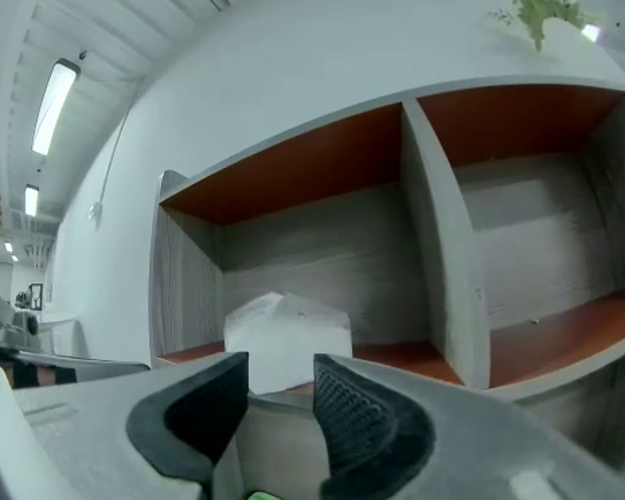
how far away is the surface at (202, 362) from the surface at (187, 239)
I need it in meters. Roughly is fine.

0.24 meters

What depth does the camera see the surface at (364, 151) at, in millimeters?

195 millimeters

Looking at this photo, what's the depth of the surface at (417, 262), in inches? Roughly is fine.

9 inches

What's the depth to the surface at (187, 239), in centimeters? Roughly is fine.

27 centimeters

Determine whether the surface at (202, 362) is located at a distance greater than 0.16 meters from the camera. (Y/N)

N

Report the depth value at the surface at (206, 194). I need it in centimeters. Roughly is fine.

23 centimeters

